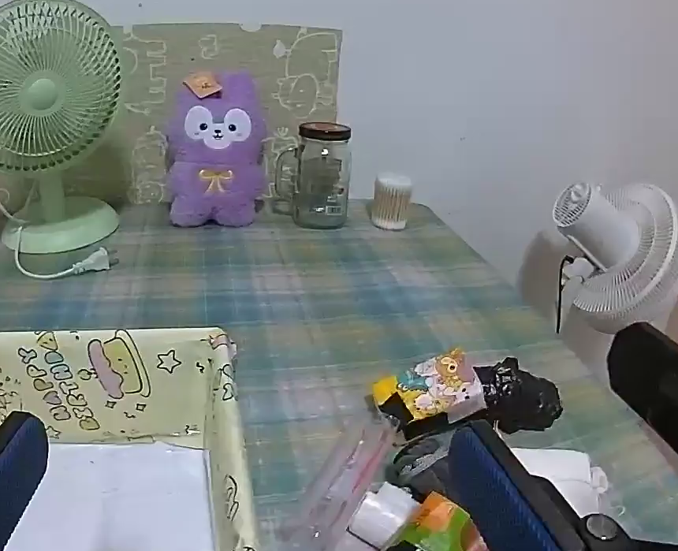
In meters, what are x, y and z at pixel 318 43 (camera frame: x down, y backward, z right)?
(-0.350, -0.678, -0.020)

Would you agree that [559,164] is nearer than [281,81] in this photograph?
No

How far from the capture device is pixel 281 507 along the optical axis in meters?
0.276

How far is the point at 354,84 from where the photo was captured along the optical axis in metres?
0.721

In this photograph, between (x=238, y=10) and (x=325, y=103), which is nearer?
(x=238, y=10)

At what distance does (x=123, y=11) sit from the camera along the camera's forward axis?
0.575 metres

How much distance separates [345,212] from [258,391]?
14.63 inches

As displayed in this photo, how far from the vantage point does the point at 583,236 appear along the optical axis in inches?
29.73

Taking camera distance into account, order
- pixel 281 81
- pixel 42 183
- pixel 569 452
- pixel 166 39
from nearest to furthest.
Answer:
pixel 569 452, pixel 42 183, pixel 166 39, pixel 281 81

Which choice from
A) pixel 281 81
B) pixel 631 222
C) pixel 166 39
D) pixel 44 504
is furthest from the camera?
pixel 631 222

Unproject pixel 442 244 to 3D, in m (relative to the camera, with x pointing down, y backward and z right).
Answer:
(-0.043, -0.684, 0.149)

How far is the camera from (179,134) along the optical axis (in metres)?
0.621

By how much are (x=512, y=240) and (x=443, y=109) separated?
311 millimetres

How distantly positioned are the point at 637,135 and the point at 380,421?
94.6 centimetres

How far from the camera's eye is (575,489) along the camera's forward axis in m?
0.274

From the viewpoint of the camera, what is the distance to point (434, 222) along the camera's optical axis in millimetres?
761

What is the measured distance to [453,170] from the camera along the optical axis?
833 millimetres

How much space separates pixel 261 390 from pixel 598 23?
922 millimetres

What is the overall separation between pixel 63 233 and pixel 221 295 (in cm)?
25.0

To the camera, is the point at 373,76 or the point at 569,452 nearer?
the point at 569,452

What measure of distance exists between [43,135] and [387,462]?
1.552 feet

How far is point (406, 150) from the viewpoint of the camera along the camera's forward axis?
0.794m

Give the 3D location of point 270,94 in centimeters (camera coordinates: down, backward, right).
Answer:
(-27.4, -69.6, -9.6)
